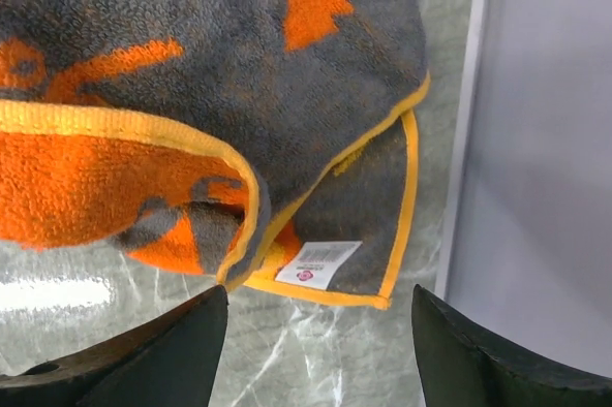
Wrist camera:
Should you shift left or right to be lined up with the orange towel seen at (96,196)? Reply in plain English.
Relative to the gripper, the orange towel seen at (96,196) is on the left.
